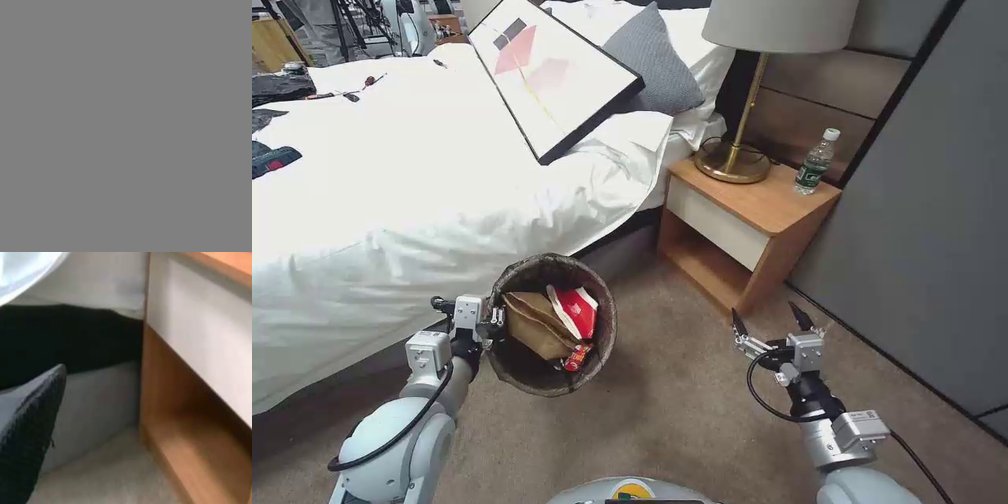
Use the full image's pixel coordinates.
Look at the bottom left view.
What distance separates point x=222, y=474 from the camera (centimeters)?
64.6 cm
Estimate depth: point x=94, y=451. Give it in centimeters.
78.0 cm
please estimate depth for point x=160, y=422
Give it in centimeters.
77.0 cm
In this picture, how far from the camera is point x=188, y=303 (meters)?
0.499 m
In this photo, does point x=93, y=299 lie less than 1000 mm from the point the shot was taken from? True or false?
true
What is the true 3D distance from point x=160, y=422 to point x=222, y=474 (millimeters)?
200 mm
